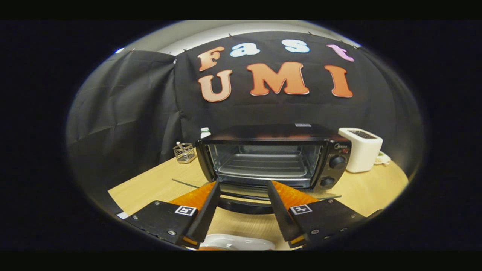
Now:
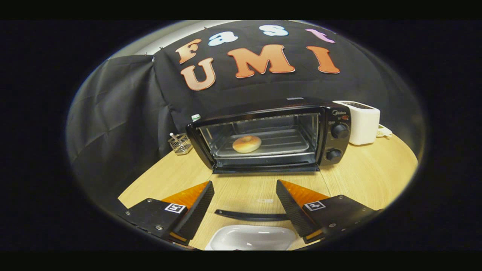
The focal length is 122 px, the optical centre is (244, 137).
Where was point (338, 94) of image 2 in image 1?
[346, 120]
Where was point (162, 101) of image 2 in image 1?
[175, 106]
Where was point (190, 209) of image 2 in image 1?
on the gripper
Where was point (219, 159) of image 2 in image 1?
[220, 175]
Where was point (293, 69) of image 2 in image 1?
[307, 91]
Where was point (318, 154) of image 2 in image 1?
[313, 181]
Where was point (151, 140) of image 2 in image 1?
[156, 141]
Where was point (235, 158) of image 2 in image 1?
[236, 176]
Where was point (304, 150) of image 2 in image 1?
[301, 176]
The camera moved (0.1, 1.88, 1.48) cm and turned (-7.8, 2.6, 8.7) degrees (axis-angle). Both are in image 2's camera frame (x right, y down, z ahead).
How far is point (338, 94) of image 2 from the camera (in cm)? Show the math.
Same point in image 1: (346, 120)
Lens distortion: too large to triangulate
Estimated depth ≈ 51.2 cm
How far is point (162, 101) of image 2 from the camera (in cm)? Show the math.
Same point in image 1: (175, 106)
Lens distortion: too large to triangulate
Estimated depth ≈ 84.0 cm
